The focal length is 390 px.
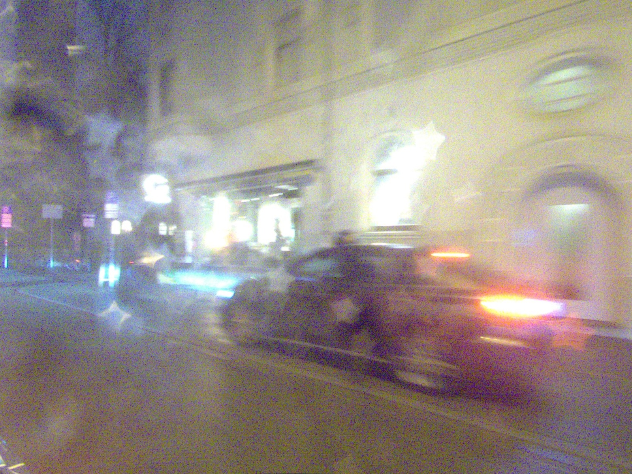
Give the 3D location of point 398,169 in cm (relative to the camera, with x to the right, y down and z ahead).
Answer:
(178, -142, 863)

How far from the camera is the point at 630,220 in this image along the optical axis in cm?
609

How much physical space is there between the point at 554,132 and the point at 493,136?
93cm

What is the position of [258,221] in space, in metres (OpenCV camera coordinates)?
(-2.64, -0.68, 17.70)

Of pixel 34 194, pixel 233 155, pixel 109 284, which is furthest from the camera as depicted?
pixel 34 194

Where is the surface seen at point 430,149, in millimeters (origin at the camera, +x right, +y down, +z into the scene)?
(2236, -1669, 7868)

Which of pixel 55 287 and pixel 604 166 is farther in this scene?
pixel 55 287

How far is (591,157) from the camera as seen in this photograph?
6.31m

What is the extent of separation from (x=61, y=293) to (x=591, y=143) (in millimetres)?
12988

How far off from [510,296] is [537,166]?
161 inches

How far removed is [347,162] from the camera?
910 cm

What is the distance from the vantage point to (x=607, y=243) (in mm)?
6408

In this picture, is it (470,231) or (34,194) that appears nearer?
(470,231)

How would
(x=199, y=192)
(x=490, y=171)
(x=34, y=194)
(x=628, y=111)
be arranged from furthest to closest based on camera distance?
(x=34, y=194)
(x=199, y=192)
(x=490, y=171)
(x=628, y=111)

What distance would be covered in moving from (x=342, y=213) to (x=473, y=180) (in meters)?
2.92

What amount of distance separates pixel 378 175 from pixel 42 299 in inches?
354

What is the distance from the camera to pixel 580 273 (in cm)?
665

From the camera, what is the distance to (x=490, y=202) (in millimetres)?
7195

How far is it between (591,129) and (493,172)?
1.50 m

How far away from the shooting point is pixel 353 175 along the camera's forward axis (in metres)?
8.99

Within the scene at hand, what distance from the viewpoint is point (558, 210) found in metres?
6.86

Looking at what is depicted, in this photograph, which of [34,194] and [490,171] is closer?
[490,171]

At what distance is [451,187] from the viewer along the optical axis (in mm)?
7650
